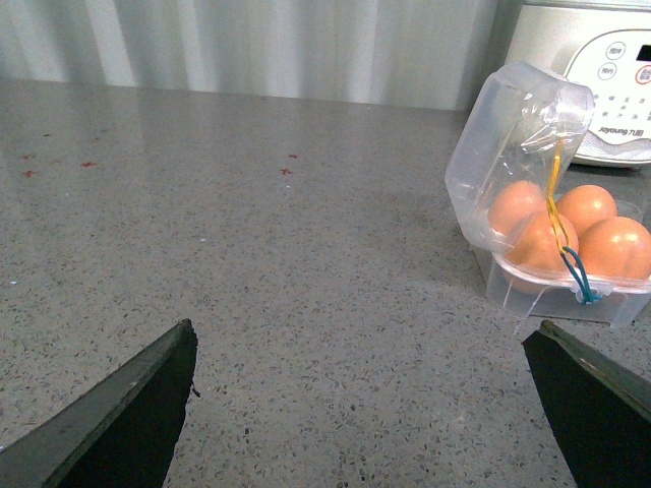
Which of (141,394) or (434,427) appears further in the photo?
(434,427)

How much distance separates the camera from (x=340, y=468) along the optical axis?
0.559 ft

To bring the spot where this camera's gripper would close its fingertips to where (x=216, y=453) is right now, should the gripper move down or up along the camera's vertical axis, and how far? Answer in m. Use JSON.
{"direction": "down", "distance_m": 0.066}

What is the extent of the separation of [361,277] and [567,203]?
153 mm

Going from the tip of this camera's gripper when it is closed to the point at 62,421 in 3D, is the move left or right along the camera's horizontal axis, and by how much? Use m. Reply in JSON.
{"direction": "left", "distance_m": 0.052}

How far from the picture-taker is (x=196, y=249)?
0.996 ft

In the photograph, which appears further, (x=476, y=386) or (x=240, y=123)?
(x=240, y=123)

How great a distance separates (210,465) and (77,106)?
64.1 cm

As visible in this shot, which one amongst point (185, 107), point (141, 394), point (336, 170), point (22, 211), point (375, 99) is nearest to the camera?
point (141, 394)

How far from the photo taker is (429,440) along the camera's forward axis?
0.601 feet

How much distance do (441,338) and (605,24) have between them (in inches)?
15.55

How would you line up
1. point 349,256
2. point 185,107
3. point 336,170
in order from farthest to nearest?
1. point 185,107
2. point 336,170
3. point 349,256

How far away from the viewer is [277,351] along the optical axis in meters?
0.22

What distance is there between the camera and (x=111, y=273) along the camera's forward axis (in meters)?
0.27

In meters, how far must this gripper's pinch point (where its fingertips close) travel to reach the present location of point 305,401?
0.11

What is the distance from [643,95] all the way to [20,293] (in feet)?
1.94

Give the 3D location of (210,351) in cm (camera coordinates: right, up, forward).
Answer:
(-6.3, -5.5, 22.1)

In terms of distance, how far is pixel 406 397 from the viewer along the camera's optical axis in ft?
0.66

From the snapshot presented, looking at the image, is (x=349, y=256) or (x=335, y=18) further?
(x=335, y=18)

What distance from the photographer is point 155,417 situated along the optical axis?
8.0cm

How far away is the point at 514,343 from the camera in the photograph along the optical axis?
23.8 centimetres

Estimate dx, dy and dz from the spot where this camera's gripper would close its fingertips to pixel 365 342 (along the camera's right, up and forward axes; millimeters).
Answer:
(14, -31, 131)

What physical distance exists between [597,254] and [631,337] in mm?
57

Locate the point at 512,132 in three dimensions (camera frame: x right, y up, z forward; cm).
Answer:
(10.2, 6.4, 22.0)

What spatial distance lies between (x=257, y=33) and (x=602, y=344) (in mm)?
681

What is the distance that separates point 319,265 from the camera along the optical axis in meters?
0.29

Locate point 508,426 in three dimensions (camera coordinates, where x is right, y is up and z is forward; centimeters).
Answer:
(8.7, -8.4, 19.1)
